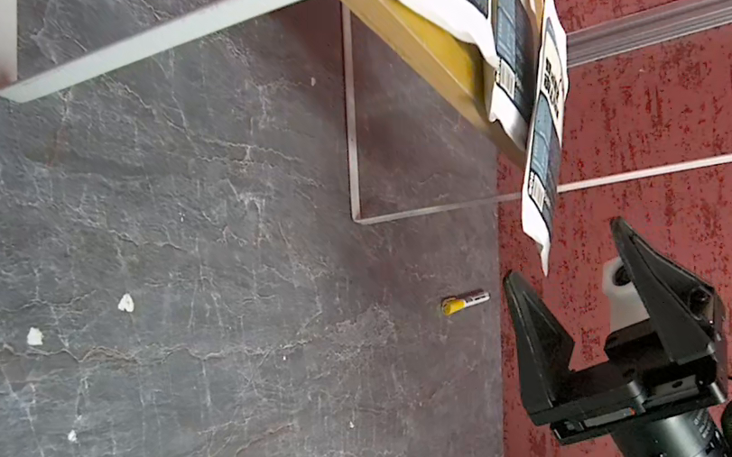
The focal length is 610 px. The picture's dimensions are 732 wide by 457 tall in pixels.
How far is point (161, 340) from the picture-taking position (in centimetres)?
31.2

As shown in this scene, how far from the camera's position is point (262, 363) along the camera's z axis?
1.242 feet

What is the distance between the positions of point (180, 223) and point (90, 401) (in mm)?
102

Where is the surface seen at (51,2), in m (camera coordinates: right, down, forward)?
(-0.141, -0.093, 0.294)

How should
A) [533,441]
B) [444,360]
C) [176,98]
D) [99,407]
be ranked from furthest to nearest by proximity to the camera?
[533,441] > [444,360] > [176,98] > [99,407]

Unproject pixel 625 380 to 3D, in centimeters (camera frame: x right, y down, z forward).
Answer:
(14.6, 8.2, 33.1)

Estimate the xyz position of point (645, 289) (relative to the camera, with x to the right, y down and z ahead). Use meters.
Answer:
(0.149, 0.032, 0.317)

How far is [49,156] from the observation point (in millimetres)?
277

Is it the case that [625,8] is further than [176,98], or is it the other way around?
[625,8]

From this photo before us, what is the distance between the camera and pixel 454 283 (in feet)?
2.255

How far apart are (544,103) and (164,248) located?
0.223 meters

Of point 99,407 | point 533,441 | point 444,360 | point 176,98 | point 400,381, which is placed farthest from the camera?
point 533,441

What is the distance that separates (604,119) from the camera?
0.893 metres

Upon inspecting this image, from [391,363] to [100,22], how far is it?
0.331m

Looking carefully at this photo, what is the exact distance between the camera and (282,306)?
0.406 meters

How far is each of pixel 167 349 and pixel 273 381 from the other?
0.089m

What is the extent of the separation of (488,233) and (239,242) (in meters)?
0.501

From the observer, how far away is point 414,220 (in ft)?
2.000

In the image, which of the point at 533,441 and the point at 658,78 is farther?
the point at 658,78

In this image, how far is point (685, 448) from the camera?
1.078 ft

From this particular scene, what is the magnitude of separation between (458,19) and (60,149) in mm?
181

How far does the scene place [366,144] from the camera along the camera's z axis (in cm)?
54.4

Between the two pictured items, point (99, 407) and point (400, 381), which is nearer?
point (99, 407)
